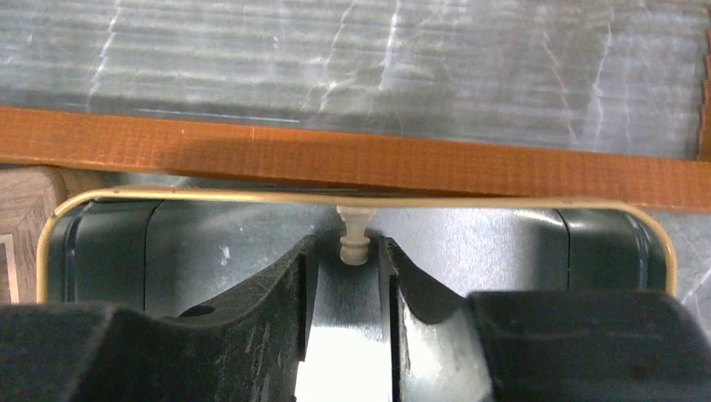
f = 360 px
sideways alignment to the tan tray near (101, 243) (cm)	left: 8.2
sideways alignment to the orange wooden rack near (335, 160) (cm)	left: 0.4
gripper approach offset of the orange wooden rack near (335, 160) (cm)	1.6
